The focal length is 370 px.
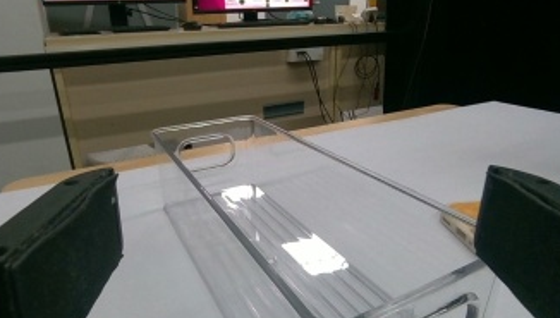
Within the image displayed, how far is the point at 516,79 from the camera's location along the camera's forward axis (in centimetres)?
135.2

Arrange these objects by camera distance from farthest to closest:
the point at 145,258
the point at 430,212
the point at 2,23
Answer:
the point at 2,23, the point at 145,258, the point at 430,212

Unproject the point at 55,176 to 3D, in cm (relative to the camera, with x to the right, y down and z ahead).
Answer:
(-29.2, 2.3, 46.5)

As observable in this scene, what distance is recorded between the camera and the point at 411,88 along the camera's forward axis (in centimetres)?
159.2

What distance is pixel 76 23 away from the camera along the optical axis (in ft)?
5.982

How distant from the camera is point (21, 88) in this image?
3.852 ft

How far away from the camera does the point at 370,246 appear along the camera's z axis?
0.783 feet

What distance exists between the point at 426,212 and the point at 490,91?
4.857ft

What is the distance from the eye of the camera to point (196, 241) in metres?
0.254

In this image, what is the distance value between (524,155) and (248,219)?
1.167ft

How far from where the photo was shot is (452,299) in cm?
14.1

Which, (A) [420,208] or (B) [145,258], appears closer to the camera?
(A) [420,208]

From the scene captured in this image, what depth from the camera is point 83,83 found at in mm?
1284

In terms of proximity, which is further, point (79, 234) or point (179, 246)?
point (179, 246)

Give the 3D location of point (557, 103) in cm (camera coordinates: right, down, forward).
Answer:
(88.3, -17.5, 123.7)

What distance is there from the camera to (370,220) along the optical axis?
23.2 cm

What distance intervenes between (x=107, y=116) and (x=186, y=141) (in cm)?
119.5

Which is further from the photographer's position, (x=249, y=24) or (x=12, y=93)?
(x=249, y=24)

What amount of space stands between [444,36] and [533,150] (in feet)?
3.838

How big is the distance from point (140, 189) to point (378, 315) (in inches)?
12.50

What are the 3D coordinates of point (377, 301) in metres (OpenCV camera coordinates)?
(0.058, 0.086, 0.228)

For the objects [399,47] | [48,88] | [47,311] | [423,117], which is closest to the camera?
[47,311]

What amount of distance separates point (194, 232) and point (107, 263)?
0.566 feet
